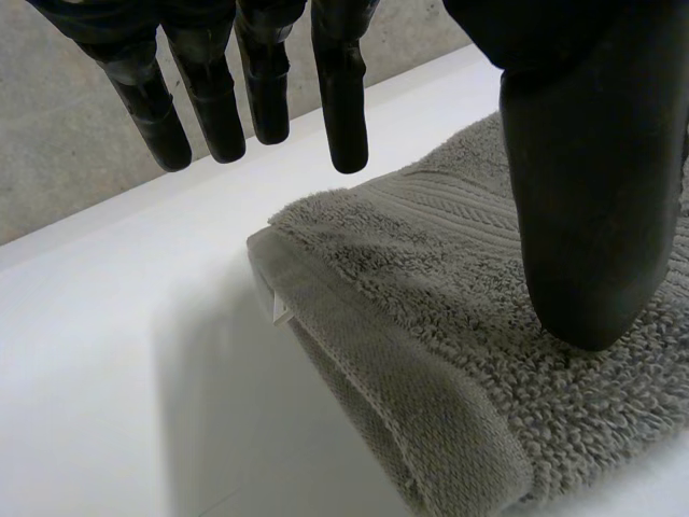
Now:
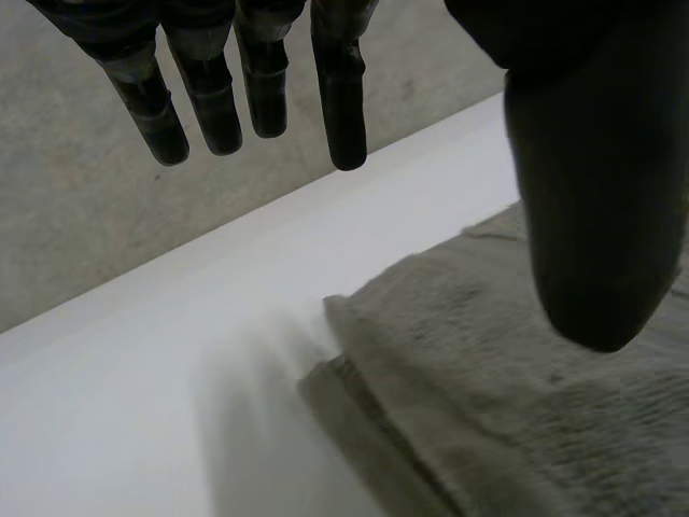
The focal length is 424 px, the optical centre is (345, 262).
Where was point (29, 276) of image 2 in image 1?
[45, 180]
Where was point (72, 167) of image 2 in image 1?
[89, 65]
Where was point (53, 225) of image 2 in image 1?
[69, 127]
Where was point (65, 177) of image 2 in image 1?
[81, 75]
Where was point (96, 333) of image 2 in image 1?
[131, 226]
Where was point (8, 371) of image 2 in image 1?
[41, 261]
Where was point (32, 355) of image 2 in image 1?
[64, 248]
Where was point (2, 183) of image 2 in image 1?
[15, 76]
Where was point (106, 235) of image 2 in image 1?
[123, 142]
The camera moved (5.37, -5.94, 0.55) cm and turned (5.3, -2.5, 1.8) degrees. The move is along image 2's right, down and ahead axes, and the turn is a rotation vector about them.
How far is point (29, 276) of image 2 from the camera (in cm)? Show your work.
In image 1: (45, 180)
Lens distortion: small
Corrected for the turn = (45, 180) rotated by (-5.3, 2.5, -1.8) degrees = (74, 231)
Disparity in x = 74 - 29 = 45 px
Pixels from centre = 74 - 345 = -271 px
Depth = (focal length * move right - pixels from centre * move ahead) / disparity = (424 * 5.37 - (-271) * 0.55) / 45 = (2276.88 - (-149.05)) / 45 = 2425.93 / 45 = 53.9 cm
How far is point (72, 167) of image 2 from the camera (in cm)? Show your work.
In image 1: (89, 65)
Lens distortion: small
Corrected for the turn = (89, 65) rotated by (-5.3, 2.5, -1.8) degrees = (117, 122)
Disparity in x = 117 - 72 = 45 px
Pixels from centre = 117 - 345 = -228 px
Depth = (focal length * move right - pixels from centre * move ahead) / disparity = (424 * 5.37 - (-228) * 0.55) / 45 = (2276.88 - (-125.4)) / 45 = 2402.28 / 45 = 53.4 cm
